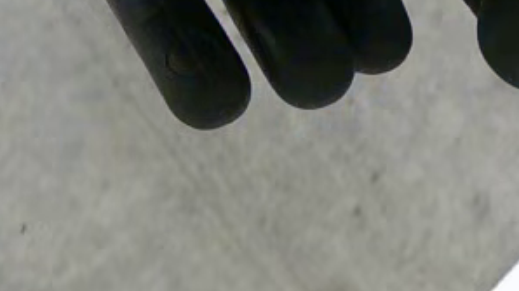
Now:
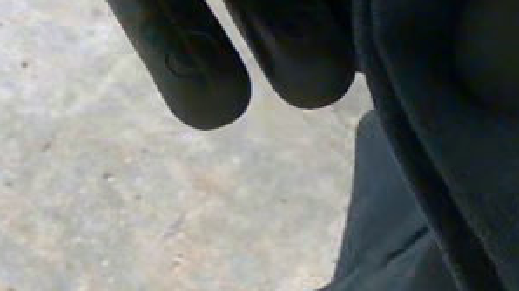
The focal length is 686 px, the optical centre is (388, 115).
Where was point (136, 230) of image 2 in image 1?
out of view
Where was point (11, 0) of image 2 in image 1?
[25, 163]
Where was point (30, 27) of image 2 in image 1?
[38, 191]
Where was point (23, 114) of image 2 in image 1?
[10, 279]
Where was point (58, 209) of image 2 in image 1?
out of view
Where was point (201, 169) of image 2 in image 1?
out of view
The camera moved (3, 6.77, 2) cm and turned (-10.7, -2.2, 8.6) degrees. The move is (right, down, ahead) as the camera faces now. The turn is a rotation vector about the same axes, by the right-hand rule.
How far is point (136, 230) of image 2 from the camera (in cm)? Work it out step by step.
Same point in image 1: out of view, so can't triangulate
Depth ≈ 55.6 cm
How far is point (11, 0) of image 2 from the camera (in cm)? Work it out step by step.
Same point in image 1: (25, 163)
Lens distortion: small
Corrected for the turn = (25, 163) rotated by (10.7, 2.2, -8.6) degrees = (60, 86)
Shift in y = 86 - 0 = 86 px
Pixels from centre = 86 - 115 = -29 px
Depth = (focal length · move down - pixels from centre · move ahead) / shift = (686 · 6.77 - (-29) · 2) / 86 = (4644.22 - (-58)) / 86 = 4702.22 / 86 = 54.7 cm
